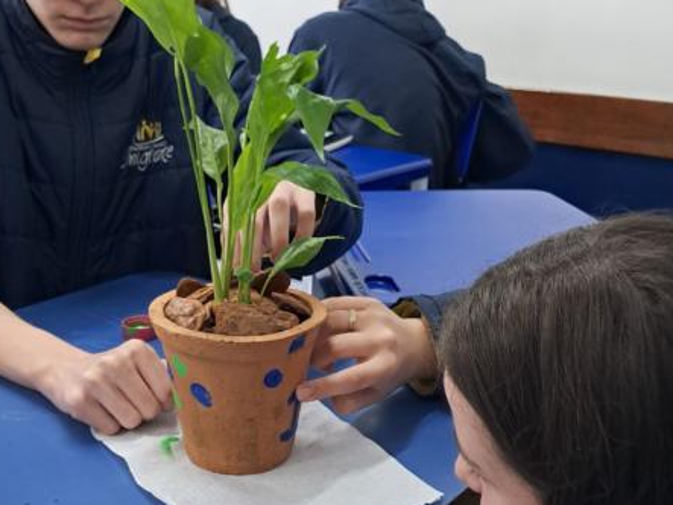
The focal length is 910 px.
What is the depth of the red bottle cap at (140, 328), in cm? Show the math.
Endpoints: (121, 328), (153, 329)
Physical size ≈ 3.8 cm
Size in the image = sqrt((153 - 121)^2 + (329 - 328)^2) = 32 px
Distance from the camera = focal length * physical size / size in the image = 910 * 3.8 / 32 = 108.1 cm
